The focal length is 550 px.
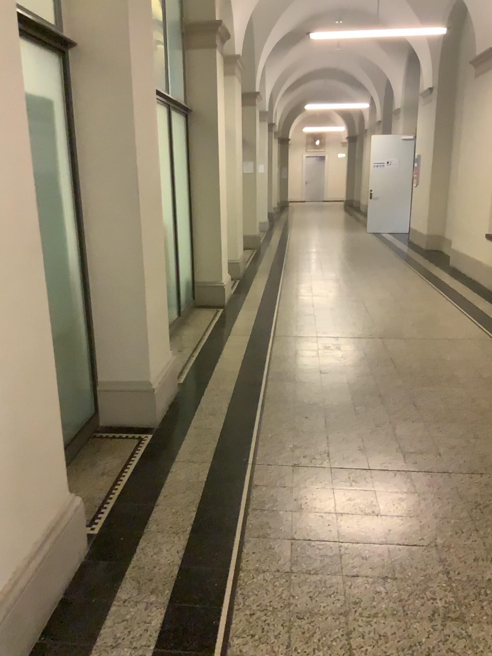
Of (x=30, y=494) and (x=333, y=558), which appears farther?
(x=333, y=558)

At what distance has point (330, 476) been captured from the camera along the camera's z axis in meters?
2.79

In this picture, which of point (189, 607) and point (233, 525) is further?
point (233, 525)

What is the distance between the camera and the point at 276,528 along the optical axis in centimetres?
239

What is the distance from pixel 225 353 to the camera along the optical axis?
475 centimetres

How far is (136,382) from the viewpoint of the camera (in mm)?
3357

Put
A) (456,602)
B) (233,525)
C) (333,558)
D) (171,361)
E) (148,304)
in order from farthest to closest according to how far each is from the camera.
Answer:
(171,361), (148,304), (233,525), (333,558), (456,602)

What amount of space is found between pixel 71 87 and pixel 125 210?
0.70 m

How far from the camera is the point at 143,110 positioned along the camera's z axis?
117 inches

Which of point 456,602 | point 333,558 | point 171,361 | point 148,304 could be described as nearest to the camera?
point 456,602

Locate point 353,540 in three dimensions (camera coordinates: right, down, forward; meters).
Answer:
(0.46, 0.93, 2.31)

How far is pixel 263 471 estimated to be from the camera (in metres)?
2.85

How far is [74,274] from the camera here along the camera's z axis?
295 cm

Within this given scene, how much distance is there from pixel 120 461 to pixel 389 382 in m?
2.08

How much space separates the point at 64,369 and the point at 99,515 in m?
0.79

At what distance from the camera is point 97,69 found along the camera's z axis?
2926mm

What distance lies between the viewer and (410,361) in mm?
4488

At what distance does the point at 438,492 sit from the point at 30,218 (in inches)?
85.9

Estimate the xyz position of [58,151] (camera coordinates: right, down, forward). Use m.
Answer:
(-0.96, -0.87, 2.81)

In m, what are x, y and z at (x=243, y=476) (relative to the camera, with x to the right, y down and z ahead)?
(-0.01, 0.80, 2.80)

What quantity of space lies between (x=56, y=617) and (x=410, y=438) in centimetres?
209

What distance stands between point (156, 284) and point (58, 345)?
0.76 m
